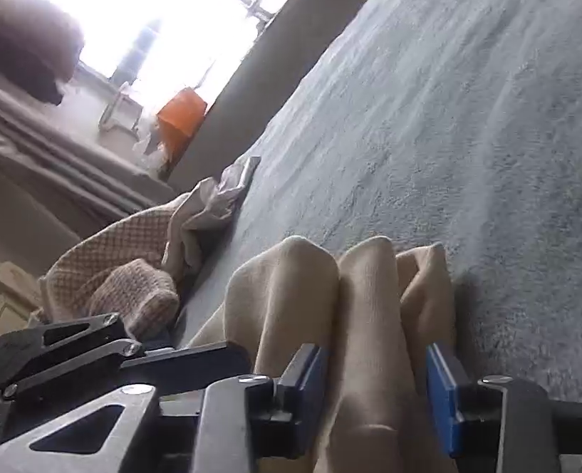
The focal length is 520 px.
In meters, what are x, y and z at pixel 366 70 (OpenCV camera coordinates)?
(0.079, -0.181, 0.556)

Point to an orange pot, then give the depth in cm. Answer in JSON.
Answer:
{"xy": [182, 115], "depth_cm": 201.4}

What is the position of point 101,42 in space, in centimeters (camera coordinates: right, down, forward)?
(-102.2, -99.6, 254.0)

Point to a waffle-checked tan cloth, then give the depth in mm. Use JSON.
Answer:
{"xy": [125, 268], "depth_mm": 811}

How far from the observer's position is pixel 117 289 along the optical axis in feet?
2.587

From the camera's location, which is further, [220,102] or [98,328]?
[220,102]

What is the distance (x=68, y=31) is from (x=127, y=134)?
0.622 meters

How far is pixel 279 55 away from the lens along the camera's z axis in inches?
67.45

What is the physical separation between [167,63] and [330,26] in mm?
1217

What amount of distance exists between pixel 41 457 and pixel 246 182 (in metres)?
0.815

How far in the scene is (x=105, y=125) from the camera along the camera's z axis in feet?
8.202

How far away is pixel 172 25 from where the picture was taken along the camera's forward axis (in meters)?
2.433

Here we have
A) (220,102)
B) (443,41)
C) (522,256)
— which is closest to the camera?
(522,256)

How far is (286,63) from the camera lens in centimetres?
172.1

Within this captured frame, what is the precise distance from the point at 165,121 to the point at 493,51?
185.4 centimetres

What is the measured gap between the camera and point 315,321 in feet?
0.589

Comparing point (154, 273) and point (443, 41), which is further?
point (154, 273)

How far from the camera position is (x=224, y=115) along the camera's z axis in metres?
1.886

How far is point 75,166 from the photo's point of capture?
1916mm
